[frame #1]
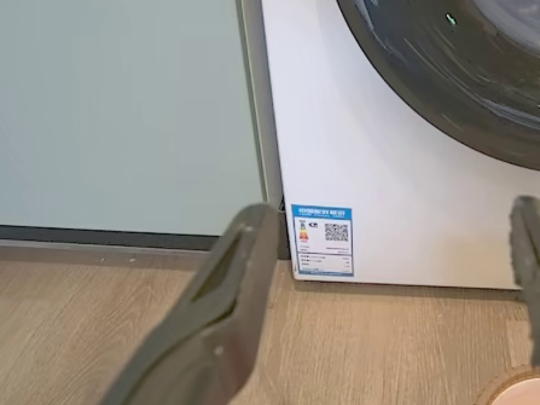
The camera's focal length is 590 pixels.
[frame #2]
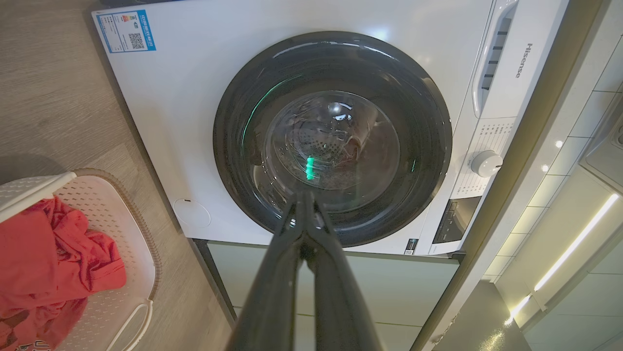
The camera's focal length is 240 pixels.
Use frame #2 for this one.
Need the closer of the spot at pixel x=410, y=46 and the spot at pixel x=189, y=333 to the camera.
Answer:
spot at pixel x=410, y=46
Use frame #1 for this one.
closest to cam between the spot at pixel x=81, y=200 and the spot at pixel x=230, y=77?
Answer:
spot at pixel x=230, y=77
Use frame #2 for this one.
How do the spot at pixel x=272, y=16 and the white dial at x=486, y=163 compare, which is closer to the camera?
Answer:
spot at pixel x=272, y=16
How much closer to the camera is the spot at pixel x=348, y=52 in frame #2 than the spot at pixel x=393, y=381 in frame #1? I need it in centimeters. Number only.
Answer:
27.6
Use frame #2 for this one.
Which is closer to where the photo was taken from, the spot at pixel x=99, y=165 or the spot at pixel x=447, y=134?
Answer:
spot at pixel x=447, y=134
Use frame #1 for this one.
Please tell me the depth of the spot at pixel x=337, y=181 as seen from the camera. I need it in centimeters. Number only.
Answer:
62.6
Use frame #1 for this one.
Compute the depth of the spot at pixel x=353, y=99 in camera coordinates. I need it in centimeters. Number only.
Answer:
55.3
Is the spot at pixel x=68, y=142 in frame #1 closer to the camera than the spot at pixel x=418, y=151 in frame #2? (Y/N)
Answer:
N
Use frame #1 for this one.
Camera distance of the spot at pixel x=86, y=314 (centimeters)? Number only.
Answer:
79.5
